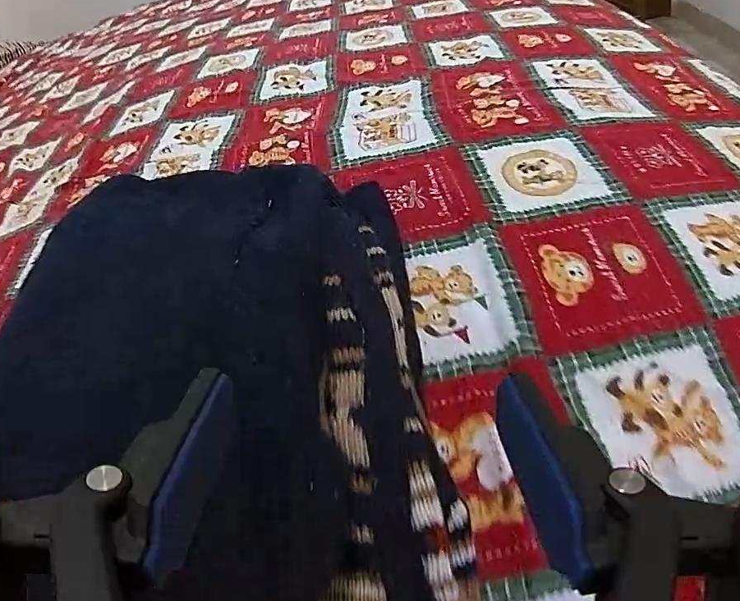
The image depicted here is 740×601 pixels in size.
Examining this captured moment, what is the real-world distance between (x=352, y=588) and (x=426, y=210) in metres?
0.230

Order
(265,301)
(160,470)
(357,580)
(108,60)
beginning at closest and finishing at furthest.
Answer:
1. (160,470)
2. (357,580)
3. (265,301)
4. (108,60)

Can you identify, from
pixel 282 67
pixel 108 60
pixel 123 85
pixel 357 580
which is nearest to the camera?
pixel 357 580

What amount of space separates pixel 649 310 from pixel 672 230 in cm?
6.7

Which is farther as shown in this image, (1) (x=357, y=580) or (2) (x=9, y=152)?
(2) (x=9, y=152)

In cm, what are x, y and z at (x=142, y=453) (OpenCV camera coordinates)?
(-4.1, 2.9, 8.3)

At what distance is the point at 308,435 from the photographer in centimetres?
17.5

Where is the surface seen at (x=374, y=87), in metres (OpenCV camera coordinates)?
(0.004, -0.206, 0.460)

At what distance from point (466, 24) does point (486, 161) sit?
12.49 inches

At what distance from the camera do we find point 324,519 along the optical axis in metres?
0.157

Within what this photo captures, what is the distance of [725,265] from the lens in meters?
0.236

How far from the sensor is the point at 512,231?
287 mm

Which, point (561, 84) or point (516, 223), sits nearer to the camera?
point (516, 223)

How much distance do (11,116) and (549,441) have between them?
0.964 meters

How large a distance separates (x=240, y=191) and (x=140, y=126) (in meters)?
0.307

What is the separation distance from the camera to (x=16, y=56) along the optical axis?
4.021 ft

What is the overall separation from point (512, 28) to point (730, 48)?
7.036ft

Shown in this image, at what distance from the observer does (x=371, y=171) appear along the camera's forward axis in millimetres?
361

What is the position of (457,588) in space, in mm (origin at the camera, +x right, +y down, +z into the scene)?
(32, 105, 160)

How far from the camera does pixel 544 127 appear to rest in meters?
0.358

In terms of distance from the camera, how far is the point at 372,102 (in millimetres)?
442

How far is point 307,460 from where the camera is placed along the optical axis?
17.0 cm

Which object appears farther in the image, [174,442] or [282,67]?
[282,67]
